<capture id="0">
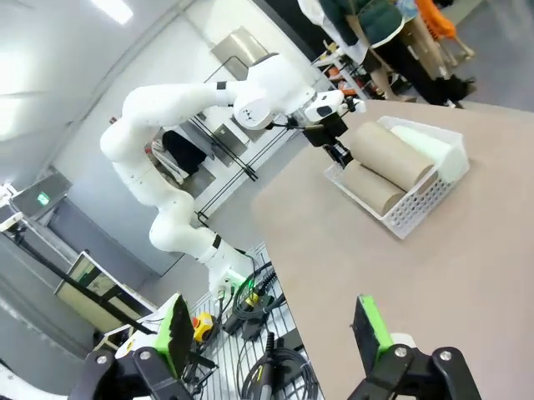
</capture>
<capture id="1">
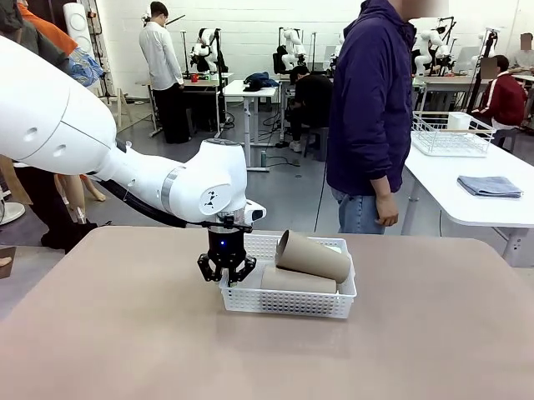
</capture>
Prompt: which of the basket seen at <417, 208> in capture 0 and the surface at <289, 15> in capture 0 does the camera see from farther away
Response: the surface at <289, 15> in capture 0

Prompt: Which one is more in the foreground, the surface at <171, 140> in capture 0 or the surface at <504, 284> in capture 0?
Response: the surface at <504, 284> in capture 0

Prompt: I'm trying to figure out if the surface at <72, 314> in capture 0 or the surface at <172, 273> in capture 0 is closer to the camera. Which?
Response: the surface at <72, 314> in capture 0

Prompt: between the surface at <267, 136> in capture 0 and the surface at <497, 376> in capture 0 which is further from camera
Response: the surface at <267, 136> in capture 0

